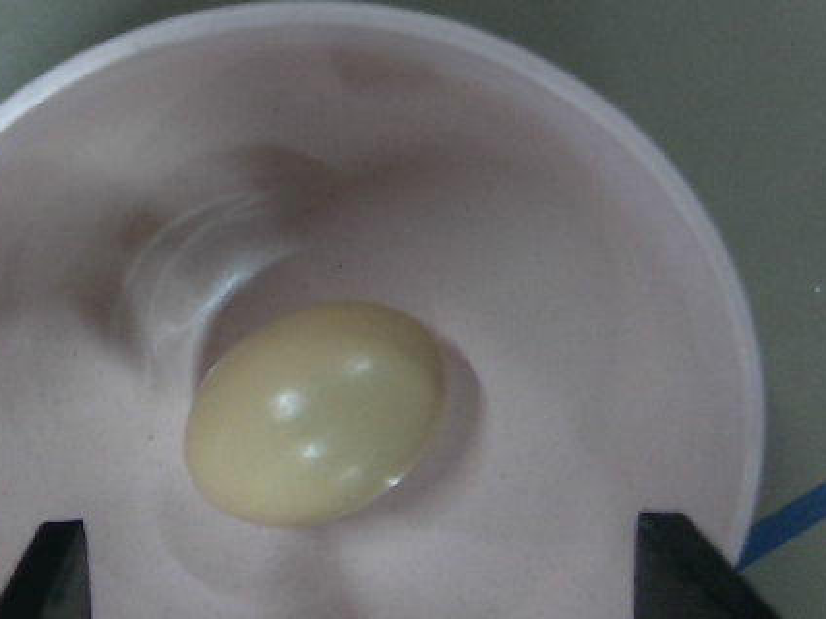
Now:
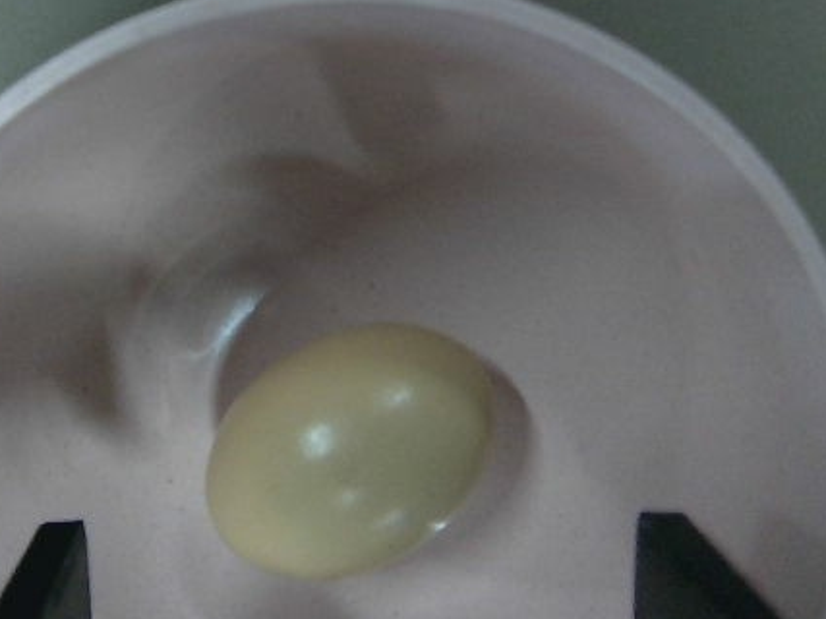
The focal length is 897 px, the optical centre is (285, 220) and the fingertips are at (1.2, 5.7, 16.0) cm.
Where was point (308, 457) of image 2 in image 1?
[277, 419]
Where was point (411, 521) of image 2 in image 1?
[367, 476]
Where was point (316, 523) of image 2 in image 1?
[281, 477]
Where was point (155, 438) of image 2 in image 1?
[139, 399]
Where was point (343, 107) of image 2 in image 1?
[316, 107]
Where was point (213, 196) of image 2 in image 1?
[197, 181]
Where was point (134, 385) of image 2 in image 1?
[121, 352]
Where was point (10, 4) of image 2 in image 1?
[14, 0]
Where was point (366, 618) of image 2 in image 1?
[328, 563]
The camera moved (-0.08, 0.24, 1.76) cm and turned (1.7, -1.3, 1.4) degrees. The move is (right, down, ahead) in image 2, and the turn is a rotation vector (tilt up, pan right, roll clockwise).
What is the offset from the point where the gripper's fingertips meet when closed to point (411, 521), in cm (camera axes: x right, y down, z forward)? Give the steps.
Match in image 1: (367, 476)
Lens distortion: small
Corrected for the turn = (367, 476) rotated by (-1.7, 1.3, -1.4) degrees = (395, 503)
Parallax in y = 503 - 521 = -18 px
Pixels from centre = 503 - 220 = 283 px
Depth = (focal length * move down - pixels from centre * move ahead) / parallax = (897 * 0.24 - 283 * 1.76) / (-18) = (215.28 - 498.08) / (-18) = -282.8 / (-18) = 15.7 cm
Right of the camera = (x - centre x) * depth / focal length = (411 - 285) * 15.7 / 897 = 2.2 cm
Down from the camera = (y - centre y) * depth / focal length = (521 - 220) * 15.7 / 897 = 5.3 cm
From the fingertips = (right, down, depth) - fingertips = (2.2, 5.3, 15.7) - (1.2, 5.7, 16.0) = (1.0, -0.4, -0.3) cm
Would the fingertips close on that exact spot? yes
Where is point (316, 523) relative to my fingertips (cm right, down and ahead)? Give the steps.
Match in image 1: (281, 477)
Lens distortion: small
Corrected for the turn = (281, 477) rotated by (-1.7, 1.3, -1.4) degrees = (308, 506)
Parallax in y = 506 - 523 = -17 px
Pixels from centre = 506 - 220 = 286 px
Depth = (focal length * move down - pixels from centre * move ahead) / parallax = (897 * 0.24 - 286 * 1.76) / (-17) = (215.28 - 503.36) / (-17) = -288.08 / (-17) = 16.9 cm
Right of the camera = (x - centre x) * depth / focal length = (316 - 285) * 16.9 / 897 = 0.6 cm
Down from the camera = (y - centre y) * depth / focal length = (523 - 220) * 16.9 / 897 = 5.7 cm
From the fingertips = (right, down, depth) - fingertips = (0.6, 5.7, 16.9) - (1.2, 5.7, 16.0) = (-0.6, 0.0, 0.9) cm
Would the fingertips close on that exact spot? maybe
